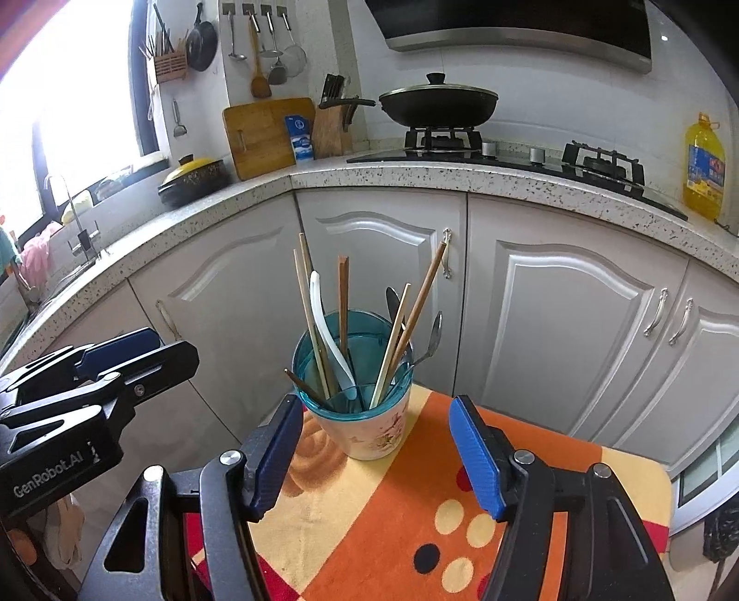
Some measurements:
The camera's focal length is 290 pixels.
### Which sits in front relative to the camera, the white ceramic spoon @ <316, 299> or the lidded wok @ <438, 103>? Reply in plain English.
In the comparison between the white ceramic spoon @ <316, 299> and the lidded wok @ <438, 103>, the closer to the camera is the white ceramic spoon.

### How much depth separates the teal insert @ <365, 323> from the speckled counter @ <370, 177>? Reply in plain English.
The depth of the speckled counter @ <370, 177> minus the depth of the teal insert @ <365, 323> comes out to 19.2 centimeters.

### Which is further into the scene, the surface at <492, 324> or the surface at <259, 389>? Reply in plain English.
Of the surface at <492, 324> and the surface at <259, 389>, the one sitting further away is the surface at <259, 389>.

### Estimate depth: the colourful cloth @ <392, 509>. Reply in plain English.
The distance from the camera to the colourful cloth @ <392, 509> is 26.7 centimeters.

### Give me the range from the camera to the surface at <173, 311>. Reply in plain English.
From the lens, the surface at <173, 311> is about 49.9 centimeters away.

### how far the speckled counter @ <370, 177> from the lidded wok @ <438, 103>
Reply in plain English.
Going straight from the speckled counter @ <370, 177> to the lidded wok @ <438, 103> covers 27.3 centimeters.

